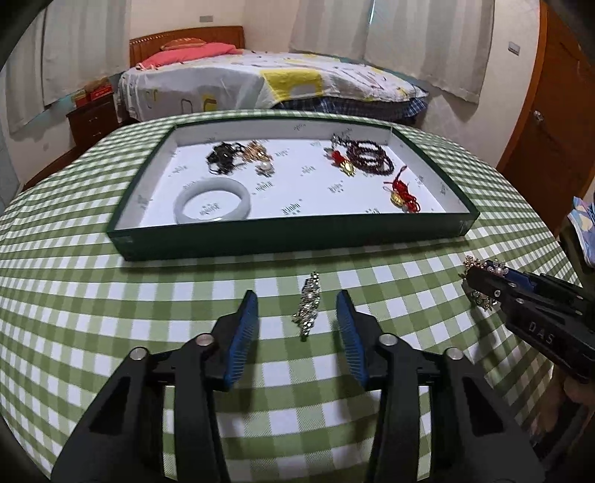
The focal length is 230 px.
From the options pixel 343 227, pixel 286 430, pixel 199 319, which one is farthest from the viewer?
pixel 343 227

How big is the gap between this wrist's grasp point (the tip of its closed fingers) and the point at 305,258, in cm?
4.3

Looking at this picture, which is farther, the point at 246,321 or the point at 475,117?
the point at 475,117

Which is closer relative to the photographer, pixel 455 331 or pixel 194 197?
pixel 455 331

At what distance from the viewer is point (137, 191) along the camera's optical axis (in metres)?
0.170

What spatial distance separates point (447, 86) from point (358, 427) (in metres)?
1.812

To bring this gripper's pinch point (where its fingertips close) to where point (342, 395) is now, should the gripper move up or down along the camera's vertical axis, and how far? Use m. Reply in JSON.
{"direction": "down", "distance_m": 0.051}

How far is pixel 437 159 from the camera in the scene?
343 millimetres

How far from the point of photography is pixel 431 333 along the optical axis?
132 mm

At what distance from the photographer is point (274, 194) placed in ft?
0.701

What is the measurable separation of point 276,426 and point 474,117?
186.6 centimetres

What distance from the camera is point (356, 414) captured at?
0.316ft

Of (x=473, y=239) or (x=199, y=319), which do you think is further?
(x=473, y=239)

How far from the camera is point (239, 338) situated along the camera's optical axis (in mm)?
81

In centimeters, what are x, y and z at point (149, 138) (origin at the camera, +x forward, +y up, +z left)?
(34.4, 19.6, 28.7)

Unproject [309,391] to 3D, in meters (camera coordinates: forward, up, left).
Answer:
(0.105, -0.083, -0.006)

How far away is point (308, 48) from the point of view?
60.06 inches

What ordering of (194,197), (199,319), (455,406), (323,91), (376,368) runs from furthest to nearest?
(323,91), (194,197), (199,319), (376,368), (455,406)

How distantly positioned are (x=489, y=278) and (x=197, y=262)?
221 millimetres

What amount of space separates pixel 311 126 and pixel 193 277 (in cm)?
25.8

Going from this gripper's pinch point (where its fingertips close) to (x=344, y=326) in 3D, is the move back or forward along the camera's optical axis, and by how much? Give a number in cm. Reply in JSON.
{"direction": "back", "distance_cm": 2.9}

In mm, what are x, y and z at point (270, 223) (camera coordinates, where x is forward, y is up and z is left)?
(142, 10, 17)

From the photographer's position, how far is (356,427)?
91mm

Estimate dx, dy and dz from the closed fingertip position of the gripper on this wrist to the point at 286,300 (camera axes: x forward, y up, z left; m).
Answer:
(0.013, -0.004, 0.007)

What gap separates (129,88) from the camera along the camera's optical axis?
1.086 metres

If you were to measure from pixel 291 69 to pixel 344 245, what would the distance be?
0.574 metres

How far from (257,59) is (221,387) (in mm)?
1188
